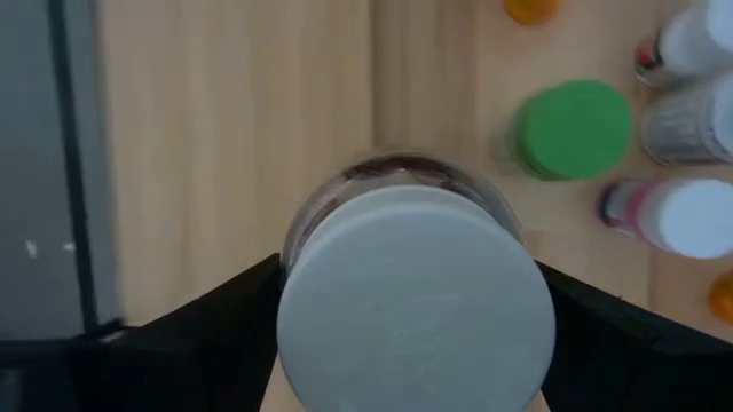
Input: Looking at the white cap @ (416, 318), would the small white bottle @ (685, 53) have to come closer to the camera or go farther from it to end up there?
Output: closer
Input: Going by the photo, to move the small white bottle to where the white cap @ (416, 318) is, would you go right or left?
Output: left
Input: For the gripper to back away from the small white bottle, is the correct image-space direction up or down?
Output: down
